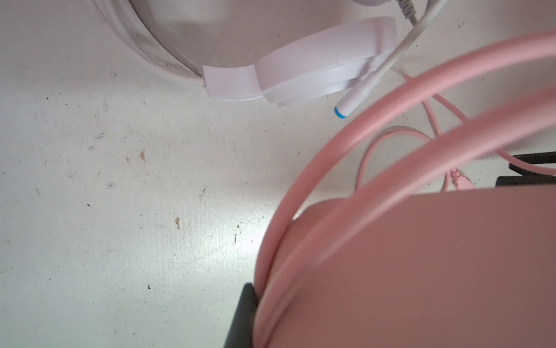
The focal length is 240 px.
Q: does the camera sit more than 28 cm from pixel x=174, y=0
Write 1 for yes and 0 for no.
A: 0
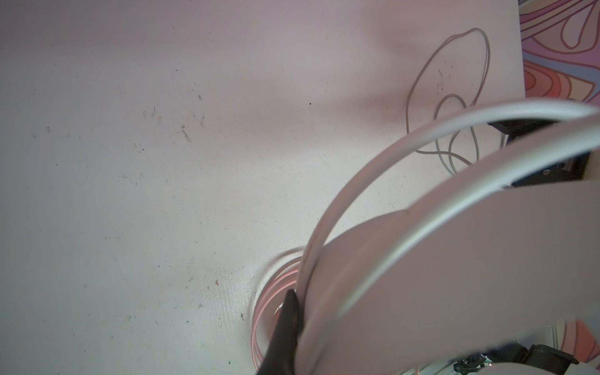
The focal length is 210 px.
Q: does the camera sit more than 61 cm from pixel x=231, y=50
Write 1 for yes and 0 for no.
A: 0
